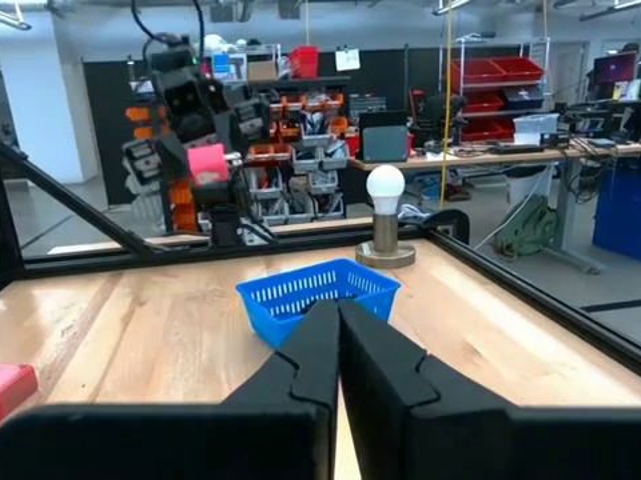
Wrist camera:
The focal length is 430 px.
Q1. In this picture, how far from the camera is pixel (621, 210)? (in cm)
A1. 280.3 cm.

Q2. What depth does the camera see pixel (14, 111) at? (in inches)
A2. About 163.2 in from the camera.

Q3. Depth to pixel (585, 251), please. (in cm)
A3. I'd estimate 292.3 cm.

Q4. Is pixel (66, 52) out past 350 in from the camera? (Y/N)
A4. N.

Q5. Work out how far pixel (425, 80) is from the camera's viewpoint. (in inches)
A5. Close to 154.9 in.

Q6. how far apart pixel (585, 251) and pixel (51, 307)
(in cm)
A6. They're about 315.0 cm apart.

